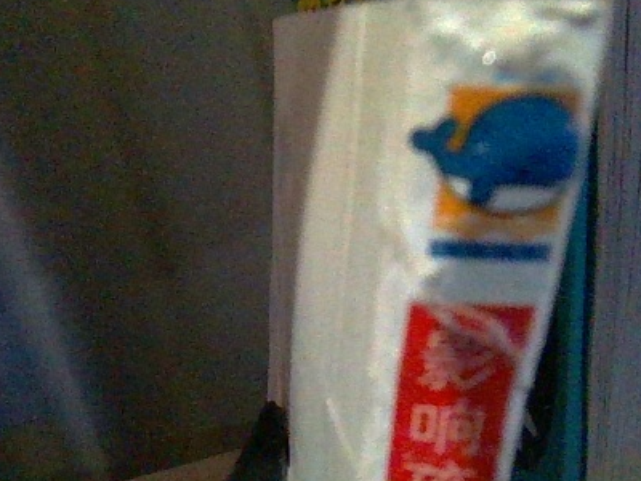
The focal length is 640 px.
Let me know the depth of the spot at pixel [90, 58].

Around 34.7cm.

The spot at pixel [61, 284] from the spot at pixel [45, 359], distance?

Just about 5.3cm.

What's the camera's distance to the spot at pixel [45, 406]?

Roughly 39.7cm.

Verify: the spot at pixel [459, 465] has smaller depth from the camera than the spot at pixel [61, 284].

Yep.

depth of the spot at pixel [225, 26]

It's about 36.4cm away.

Depth to the spot at pixel [45, 359], please.

Maybe 38.7cm.

